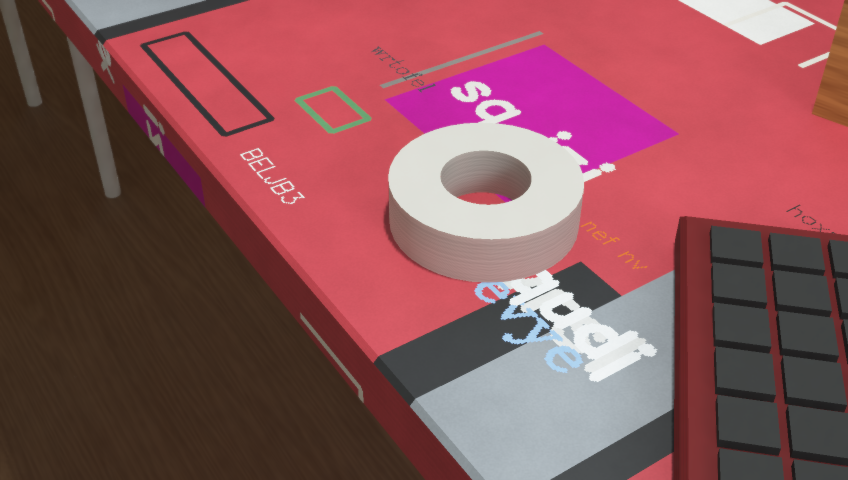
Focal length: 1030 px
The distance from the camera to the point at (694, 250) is 33.9 centimeters.
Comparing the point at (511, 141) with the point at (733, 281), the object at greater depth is the point at (511, 141).
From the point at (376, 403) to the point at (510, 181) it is 9.9 centimeters.
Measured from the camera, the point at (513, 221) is 34.2 centimeters away.
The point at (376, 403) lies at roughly 33.2 centimeters from the camera.
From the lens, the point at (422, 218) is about 34.3 centimeters away.
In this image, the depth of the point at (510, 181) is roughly 37.8 centimeters.
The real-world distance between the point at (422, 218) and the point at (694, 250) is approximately 9.0 centimeters.
